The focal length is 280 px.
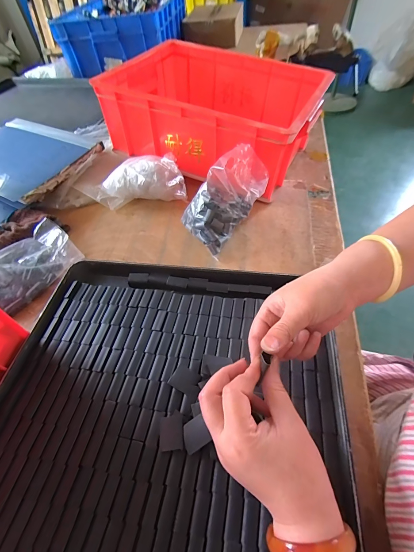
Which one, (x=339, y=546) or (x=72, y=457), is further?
(x=72, y=457)

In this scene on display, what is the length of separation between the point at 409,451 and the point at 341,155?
2.07 m

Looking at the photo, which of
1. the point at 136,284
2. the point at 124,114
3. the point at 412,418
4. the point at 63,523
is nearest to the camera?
the point at 412,418

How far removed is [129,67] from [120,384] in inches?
24.55

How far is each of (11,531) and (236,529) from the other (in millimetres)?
207

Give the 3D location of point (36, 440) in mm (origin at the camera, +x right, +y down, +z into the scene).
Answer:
(-185, 178, 302)

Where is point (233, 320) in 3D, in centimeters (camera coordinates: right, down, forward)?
(3.5, 6.0, 37.3)

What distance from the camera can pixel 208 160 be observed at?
532 mm

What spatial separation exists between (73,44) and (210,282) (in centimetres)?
114.0

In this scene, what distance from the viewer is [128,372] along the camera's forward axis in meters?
0.34

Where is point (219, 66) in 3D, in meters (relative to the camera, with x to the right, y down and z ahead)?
(0.029, -0.487, 0.646)

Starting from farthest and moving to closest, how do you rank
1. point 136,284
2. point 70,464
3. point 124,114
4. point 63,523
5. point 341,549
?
point 124,114
point 136,284
point 70,464
point 63,523
point 341,549

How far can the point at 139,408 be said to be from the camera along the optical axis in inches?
12.29

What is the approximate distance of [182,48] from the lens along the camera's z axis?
0.65 meters

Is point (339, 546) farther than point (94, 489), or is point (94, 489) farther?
point (94, 489)

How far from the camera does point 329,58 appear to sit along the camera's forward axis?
2.643ft

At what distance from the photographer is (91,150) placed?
0.60 m

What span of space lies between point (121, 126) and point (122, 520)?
0.62 meters

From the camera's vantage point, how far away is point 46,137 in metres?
0.64

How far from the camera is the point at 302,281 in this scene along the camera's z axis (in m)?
0.28

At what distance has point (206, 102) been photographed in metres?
0.71

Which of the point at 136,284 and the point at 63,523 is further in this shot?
the point at 136,284

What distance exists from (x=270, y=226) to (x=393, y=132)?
218.1 cm
